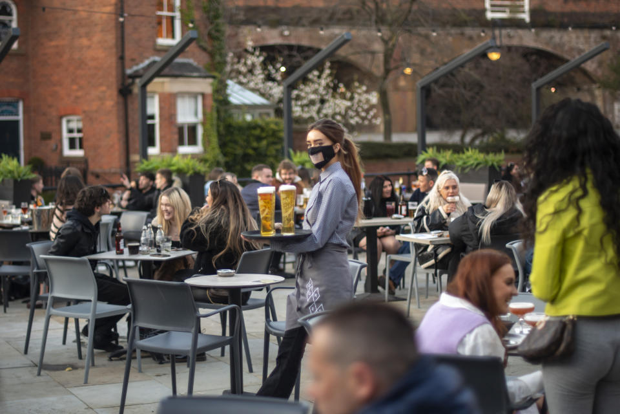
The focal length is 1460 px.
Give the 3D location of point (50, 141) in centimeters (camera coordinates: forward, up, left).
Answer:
(4693, 211, 835)

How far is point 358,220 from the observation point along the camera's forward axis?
9.20 meters

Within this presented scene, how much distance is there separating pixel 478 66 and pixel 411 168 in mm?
6367

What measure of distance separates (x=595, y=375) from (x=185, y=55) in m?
41.4

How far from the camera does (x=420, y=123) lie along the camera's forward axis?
34.8 metres

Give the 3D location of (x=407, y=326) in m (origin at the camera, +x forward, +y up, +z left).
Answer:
(3.31, -0.27, -0.22)

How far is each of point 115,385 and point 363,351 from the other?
27.3 ft

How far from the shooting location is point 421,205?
1625cm

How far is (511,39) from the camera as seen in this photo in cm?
6262

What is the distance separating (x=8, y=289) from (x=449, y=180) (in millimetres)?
5758

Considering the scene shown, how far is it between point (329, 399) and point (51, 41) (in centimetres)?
4356

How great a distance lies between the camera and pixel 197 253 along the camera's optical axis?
1261 cm

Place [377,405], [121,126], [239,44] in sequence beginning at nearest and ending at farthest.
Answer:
1. [377,405]
2. [121,126]
3. [239,44]

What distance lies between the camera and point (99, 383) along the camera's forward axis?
451 inches

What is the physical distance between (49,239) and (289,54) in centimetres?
4410

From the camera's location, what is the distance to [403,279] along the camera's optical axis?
62.7 ft

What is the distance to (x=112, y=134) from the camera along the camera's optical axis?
44.0 m

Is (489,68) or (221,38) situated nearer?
(221,38)

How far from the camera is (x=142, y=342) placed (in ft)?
32.3

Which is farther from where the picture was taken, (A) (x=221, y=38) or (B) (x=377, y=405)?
(A) (x=221, y=38)

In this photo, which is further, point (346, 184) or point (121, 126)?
point (121, 126)

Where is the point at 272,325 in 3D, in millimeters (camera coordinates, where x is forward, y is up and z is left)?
(10461, -851, 271)

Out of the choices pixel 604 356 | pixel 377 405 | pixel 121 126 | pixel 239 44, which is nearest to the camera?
pixel 377 405
